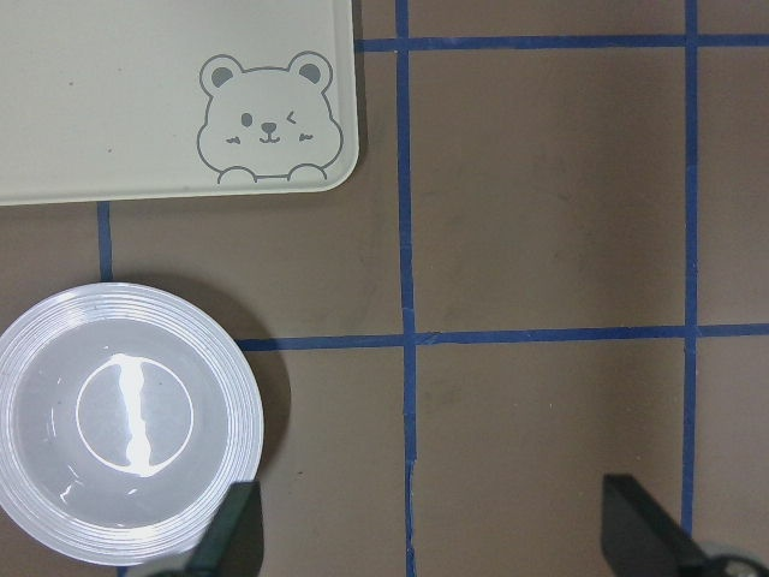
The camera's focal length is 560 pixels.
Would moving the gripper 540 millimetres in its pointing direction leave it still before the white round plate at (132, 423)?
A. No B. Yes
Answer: A
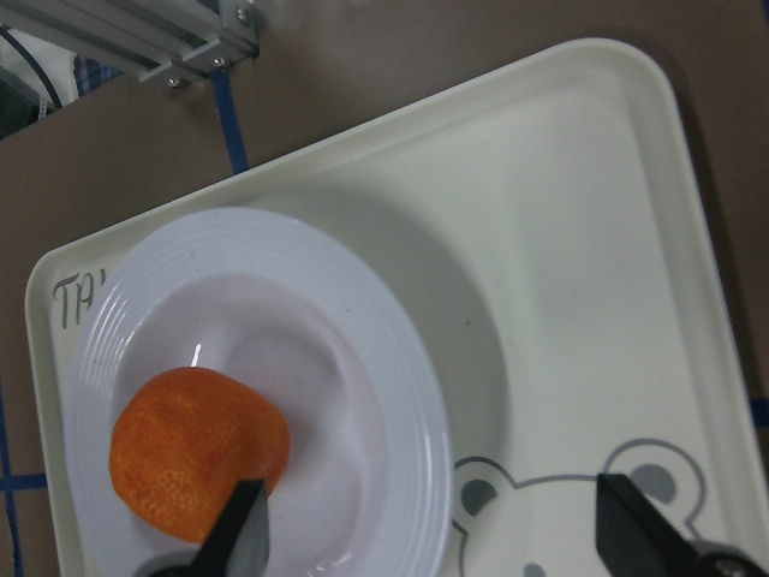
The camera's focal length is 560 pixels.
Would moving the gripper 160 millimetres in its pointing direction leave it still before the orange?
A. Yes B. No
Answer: B
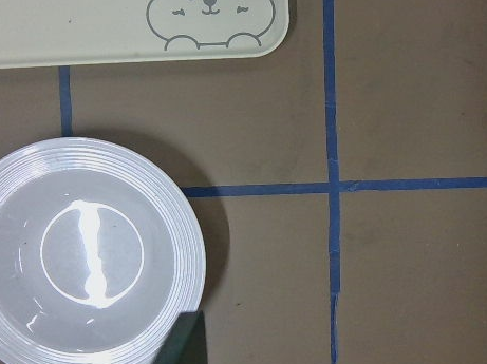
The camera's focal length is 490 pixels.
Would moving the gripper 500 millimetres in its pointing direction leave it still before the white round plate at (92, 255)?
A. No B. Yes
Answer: A
